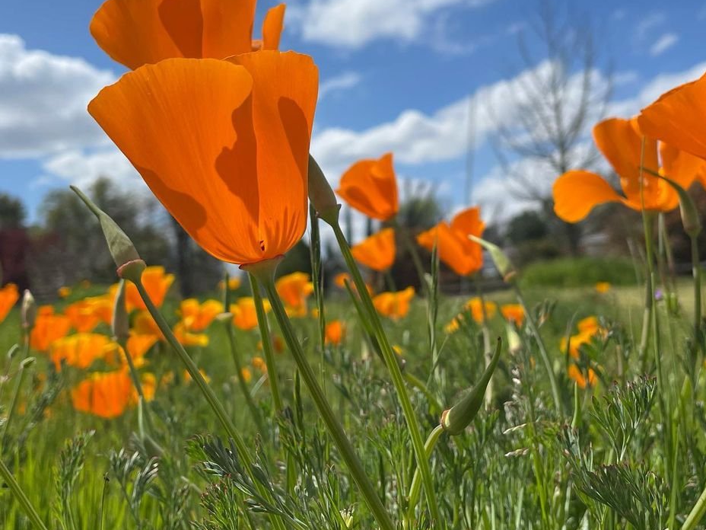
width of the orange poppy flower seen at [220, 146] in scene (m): 0.050
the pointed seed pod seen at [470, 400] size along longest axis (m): 0.025
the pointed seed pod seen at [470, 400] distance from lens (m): 0.250
